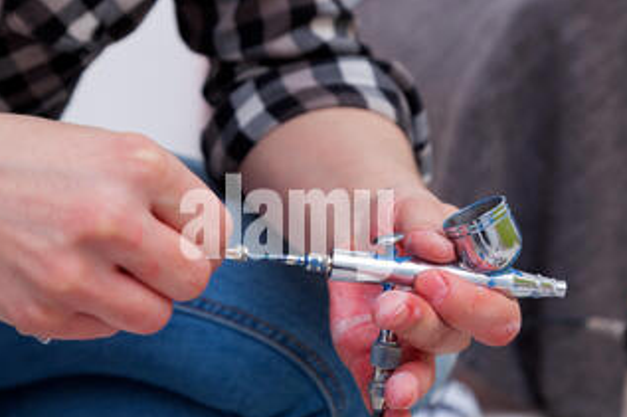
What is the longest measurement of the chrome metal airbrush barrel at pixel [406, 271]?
about 16.0 centimeters

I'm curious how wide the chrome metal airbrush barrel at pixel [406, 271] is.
about 1.1 centimeters

